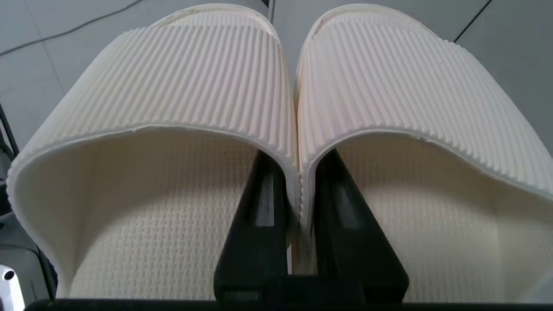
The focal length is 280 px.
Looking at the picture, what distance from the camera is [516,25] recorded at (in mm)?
209

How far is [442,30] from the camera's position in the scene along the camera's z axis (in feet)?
0.839

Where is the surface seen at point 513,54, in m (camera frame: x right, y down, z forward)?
(0.186, -0.078, 0.218)

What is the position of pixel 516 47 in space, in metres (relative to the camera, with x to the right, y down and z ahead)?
(0.185, -0.082, 0.214)

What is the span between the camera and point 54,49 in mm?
810

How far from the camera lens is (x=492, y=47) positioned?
0.747 feet

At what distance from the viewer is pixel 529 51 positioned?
0.686ft

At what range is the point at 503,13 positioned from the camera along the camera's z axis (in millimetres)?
213

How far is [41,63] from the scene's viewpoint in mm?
803

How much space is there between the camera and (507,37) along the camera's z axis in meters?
0.217

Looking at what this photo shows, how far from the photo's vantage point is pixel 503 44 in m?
0.220
